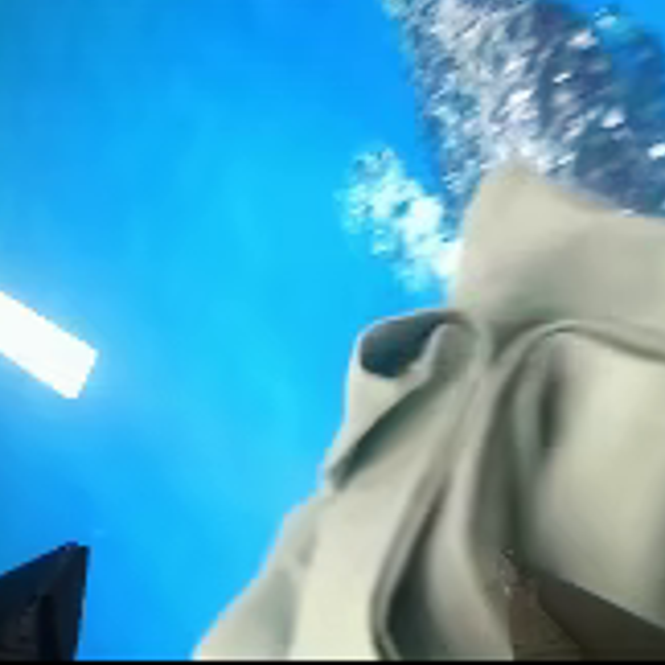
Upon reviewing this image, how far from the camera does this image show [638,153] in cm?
29.5

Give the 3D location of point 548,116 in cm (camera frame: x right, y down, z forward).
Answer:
(6.8, -6.9, 31.4)

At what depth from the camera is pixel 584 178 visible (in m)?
0.302

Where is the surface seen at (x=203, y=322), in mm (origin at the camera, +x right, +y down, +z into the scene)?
(-56, -5, 407)

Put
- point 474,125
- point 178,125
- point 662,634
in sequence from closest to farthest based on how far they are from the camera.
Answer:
point 662,634 → point 474,125 → point 178,125

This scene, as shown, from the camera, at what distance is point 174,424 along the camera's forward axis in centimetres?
40.4

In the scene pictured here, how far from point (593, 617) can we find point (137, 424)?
310 mm

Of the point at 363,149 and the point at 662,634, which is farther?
the point at 363,149

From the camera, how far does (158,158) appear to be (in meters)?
0.459

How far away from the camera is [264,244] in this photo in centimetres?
39.7

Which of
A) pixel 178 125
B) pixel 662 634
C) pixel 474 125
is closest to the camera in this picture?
pixel 662 634

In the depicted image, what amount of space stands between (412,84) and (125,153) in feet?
0.598

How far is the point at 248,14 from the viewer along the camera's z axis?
1.452ft

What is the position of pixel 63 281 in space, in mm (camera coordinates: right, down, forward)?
(-140, -27, 482)

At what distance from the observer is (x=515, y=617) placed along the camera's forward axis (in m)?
0.156

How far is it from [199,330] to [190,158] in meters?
0.089

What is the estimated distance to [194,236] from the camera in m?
0.426

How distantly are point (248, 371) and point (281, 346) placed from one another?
0.062 ft

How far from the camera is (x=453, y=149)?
331 millimetres

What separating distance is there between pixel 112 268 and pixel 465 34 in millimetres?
207

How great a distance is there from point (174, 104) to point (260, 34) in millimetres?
59

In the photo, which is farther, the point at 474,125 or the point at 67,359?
the point at 67,359
